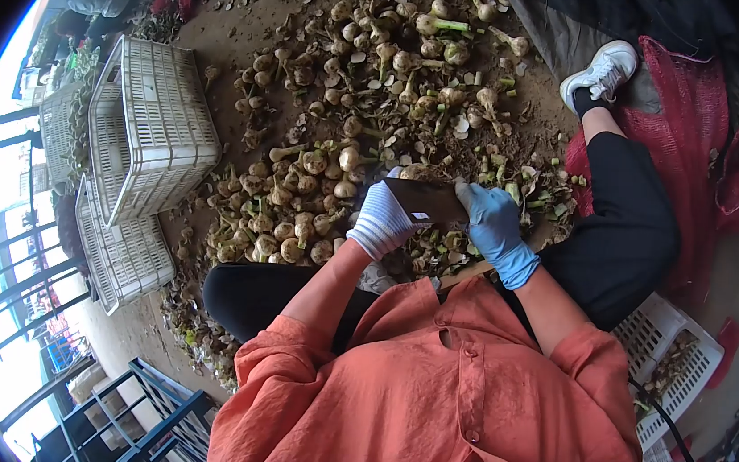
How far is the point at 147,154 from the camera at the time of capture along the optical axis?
0.53 metres

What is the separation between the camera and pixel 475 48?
52.8 cm

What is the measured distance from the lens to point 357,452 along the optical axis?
0.16 metres

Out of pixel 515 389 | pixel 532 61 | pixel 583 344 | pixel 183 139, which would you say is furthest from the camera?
pixel 183 139

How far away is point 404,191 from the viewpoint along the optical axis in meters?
0.28

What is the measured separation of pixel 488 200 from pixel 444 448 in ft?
0.87

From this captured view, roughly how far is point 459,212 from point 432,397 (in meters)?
0.21

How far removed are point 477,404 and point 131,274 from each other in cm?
125.8

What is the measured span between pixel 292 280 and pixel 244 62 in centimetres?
75.3

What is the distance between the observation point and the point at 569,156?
48.9 centimetres

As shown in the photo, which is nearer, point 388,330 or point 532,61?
point 388,330

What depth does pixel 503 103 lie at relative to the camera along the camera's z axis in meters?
0.54

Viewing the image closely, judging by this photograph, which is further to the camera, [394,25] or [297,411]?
[394,25]

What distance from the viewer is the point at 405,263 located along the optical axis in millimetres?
694

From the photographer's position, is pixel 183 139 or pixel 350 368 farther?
pixel 183 139

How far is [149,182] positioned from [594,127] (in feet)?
3.59

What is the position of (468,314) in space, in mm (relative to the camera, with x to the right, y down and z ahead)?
(130, 109, 333)

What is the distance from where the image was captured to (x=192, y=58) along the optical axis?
2.448 feet

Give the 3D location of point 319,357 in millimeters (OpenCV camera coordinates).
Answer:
(-62, 152, 303)

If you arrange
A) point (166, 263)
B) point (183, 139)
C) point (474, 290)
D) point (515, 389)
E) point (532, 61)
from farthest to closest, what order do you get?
point (166, 263)
point (183, 139)
point (532, 61)
point (474, 290)
point (515, 389)

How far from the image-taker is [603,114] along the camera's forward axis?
34.1 centimetres

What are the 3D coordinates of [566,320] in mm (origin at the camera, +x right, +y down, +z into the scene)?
(242, 105, 259)

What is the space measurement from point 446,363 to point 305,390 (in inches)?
5.35
